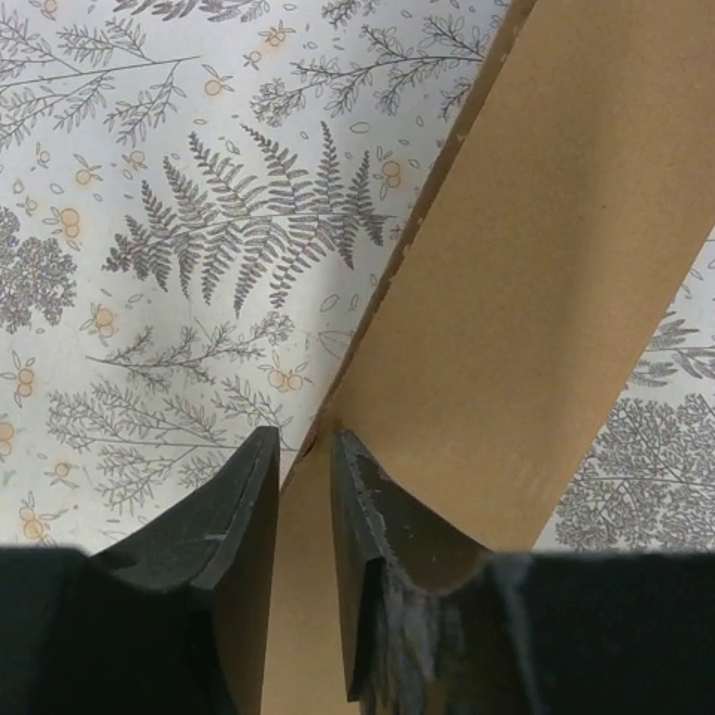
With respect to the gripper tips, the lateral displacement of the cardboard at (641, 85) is 0.073 meters to the right.
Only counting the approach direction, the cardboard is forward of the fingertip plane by 0.053 meters.
